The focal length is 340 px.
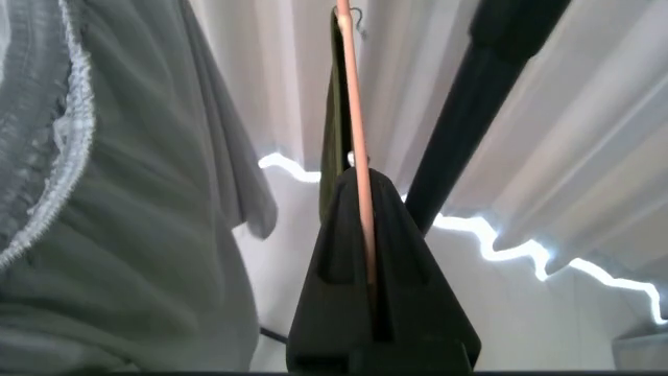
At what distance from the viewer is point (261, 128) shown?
1.216 m

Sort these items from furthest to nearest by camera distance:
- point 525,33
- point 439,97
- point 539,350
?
point 539,350 → point 439,97 → point 525,33

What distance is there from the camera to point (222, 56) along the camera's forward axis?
981 mm

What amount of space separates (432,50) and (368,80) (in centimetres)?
18.3

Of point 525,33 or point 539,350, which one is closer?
point 525,33

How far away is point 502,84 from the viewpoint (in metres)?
0.112

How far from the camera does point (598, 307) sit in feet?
3.746

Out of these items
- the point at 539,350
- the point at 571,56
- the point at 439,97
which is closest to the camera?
the point at 571,56

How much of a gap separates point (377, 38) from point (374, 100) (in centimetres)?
18.9

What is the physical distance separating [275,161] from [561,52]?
967 mm

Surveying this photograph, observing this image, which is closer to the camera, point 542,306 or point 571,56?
point 571,56

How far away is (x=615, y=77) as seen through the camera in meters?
0.700

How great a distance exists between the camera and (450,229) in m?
1.275

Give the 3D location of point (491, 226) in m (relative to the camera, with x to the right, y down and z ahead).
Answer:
(0.588, 0.133, 1.240)

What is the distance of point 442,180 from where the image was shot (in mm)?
156

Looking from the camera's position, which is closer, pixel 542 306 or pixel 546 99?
pixel 546 99

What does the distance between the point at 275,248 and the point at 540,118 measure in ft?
2.869

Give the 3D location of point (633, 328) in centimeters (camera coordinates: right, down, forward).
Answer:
(99.1, 45.5, 109.7)

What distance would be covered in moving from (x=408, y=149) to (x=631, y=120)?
1.771 ft

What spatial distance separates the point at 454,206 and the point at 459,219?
7.7cm

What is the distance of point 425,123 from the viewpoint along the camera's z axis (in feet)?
3.164

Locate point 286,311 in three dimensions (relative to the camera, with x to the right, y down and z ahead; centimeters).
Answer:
(-14.0, 37.5, 103.8)

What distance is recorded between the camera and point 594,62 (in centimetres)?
68.9
